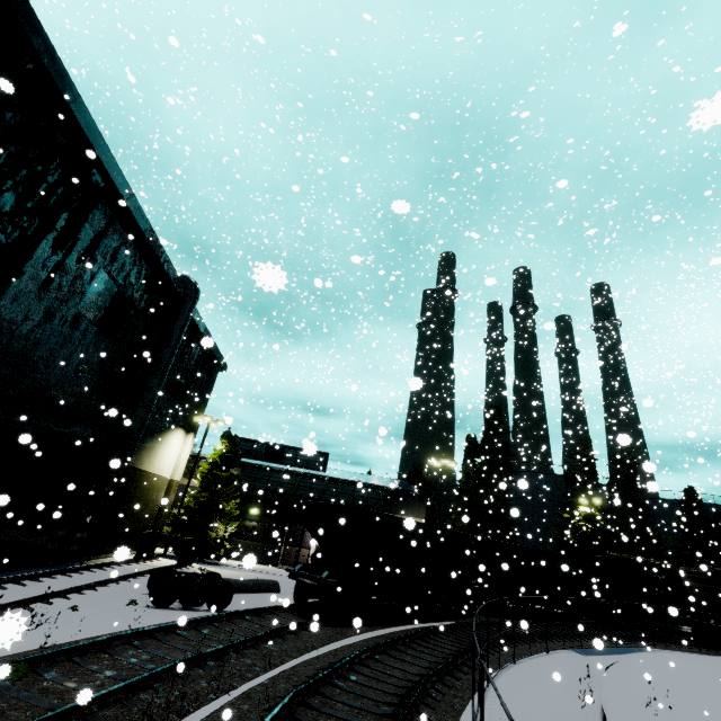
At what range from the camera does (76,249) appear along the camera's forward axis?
15.2m

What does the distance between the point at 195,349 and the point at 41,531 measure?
15.2 m

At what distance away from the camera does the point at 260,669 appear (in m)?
8.95

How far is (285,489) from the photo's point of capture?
3238 cm

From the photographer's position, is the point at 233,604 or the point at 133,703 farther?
the point at 233,604

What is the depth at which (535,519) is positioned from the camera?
4128cm

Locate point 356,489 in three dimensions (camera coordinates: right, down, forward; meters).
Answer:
(-0.36, 11.82, 33.03)

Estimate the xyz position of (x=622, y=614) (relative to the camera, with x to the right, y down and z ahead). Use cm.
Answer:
(2023, 1962, 2784)

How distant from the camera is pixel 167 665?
293 inches

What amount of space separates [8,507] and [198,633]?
1013cm

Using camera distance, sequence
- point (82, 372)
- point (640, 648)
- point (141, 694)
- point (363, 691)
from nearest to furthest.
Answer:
point (141, 694) < point (363, 691) < point (82, 372) < point (640, 648)

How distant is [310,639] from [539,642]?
1231cm

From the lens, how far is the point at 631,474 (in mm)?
38625

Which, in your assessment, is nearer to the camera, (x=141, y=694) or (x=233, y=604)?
(x=141, y=694)

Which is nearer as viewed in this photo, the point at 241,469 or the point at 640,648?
the point at 640,648

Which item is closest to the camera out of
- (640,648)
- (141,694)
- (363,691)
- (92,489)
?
(141,694)

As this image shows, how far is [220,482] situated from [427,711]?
23.8 m

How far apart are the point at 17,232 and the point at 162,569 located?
13793mm

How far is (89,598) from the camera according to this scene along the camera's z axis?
12.3 m

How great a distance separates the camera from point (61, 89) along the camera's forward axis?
12.1 m

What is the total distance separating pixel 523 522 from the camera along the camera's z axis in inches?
1641

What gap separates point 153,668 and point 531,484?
43.9 meters

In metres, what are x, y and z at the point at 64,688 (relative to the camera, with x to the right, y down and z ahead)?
(-5.30, 5.89, 6.46)
